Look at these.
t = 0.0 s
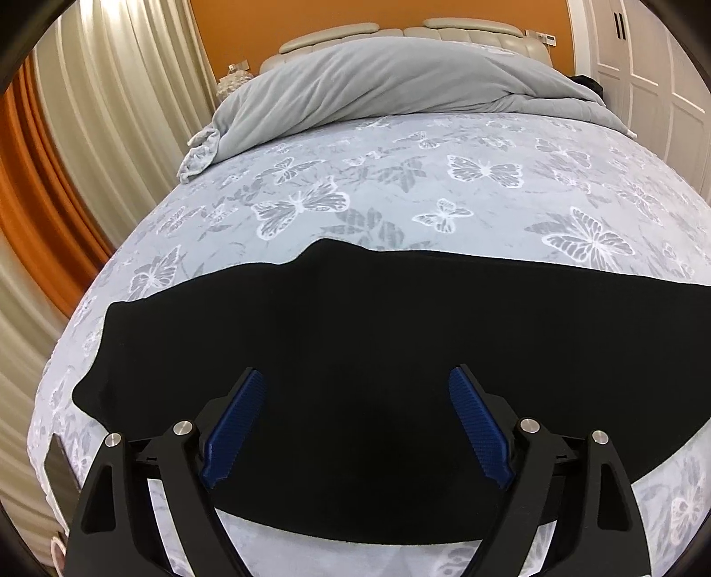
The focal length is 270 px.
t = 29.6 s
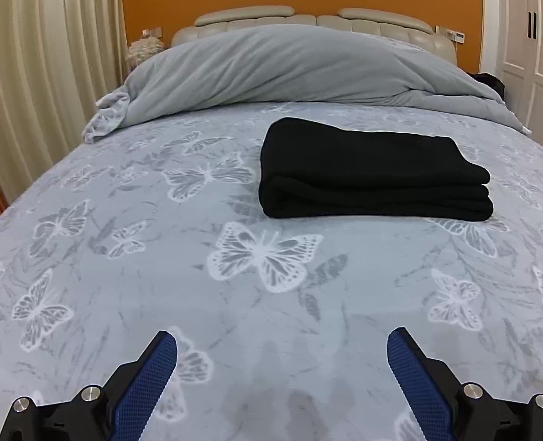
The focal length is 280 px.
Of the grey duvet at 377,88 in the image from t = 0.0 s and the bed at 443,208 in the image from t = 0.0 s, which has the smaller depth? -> The bed.
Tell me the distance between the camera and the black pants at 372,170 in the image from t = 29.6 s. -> About 32.4 cm.
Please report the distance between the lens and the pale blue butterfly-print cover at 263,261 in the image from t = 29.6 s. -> About 27.7 cm.
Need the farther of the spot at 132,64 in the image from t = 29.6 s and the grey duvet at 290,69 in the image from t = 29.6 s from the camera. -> The spot at 132,64 in the image from t = 29.6 s.
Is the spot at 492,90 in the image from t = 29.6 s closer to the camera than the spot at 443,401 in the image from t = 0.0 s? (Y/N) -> N.
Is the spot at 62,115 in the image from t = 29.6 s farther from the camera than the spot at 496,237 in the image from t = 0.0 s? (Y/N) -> Y.
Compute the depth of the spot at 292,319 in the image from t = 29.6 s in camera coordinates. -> About 21.8 cm.
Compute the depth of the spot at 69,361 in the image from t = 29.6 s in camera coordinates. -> About 18.3 cm.
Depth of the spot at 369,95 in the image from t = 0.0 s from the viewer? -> About 62.5 cm.
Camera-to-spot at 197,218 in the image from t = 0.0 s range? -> About 46.0 cm.
